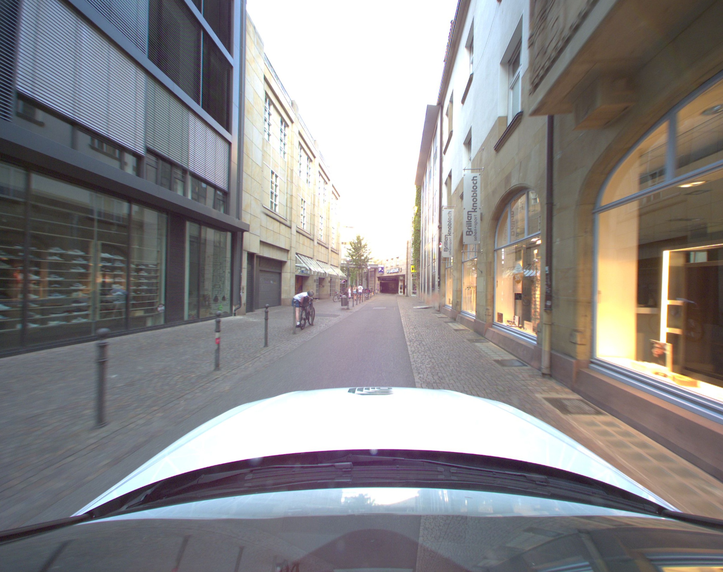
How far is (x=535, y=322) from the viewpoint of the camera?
16.0ft

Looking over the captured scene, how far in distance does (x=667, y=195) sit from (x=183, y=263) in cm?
1256

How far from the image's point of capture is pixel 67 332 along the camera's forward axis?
7126 mm

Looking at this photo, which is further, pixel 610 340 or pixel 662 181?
pixel 610 340

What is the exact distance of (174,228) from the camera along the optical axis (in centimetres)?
906

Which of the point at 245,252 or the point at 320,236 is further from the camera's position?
the point at 320,236

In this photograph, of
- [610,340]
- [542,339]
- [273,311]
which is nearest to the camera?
[610,340]

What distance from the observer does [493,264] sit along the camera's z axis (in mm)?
7771

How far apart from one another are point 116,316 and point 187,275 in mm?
2353

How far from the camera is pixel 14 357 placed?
5.08 m

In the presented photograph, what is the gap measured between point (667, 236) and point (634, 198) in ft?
33.8

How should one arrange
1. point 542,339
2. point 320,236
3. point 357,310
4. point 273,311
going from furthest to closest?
1. point 320,236
2. point 357,310
3. point 273,311
4. point 542,339

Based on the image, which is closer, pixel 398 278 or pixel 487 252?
pixel 487 252

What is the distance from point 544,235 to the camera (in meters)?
4.48

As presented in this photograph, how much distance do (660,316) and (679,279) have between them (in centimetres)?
50

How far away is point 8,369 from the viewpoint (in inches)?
176

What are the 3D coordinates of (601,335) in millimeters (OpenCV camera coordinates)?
(3403, 733, 3911)

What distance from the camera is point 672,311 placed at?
11.4 feet

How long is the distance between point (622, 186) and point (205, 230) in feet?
40.9

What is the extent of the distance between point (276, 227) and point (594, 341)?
16155mm

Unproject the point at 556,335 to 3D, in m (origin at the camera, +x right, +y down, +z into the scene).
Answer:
(3.03, 0.81, 4.32)

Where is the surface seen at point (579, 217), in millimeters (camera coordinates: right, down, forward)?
(3082, -946, 3911)

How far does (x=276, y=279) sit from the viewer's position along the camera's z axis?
61.0 feet
